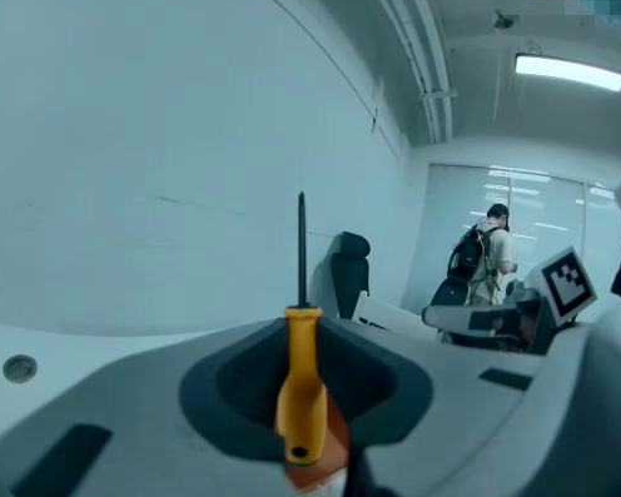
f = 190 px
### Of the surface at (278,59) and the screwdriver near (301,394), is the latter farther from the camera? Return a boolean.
False

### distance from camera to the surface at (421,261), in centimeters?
228.9 centimeters.

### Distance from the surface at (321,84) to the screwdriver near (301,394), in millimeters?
1244 millimeters.

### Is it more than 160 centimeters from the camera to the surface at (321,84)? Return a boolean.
False

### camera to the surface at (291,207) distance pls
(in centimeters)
89.5 centimeters.

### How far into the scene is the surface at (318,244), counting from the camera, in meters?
1.127 meters.

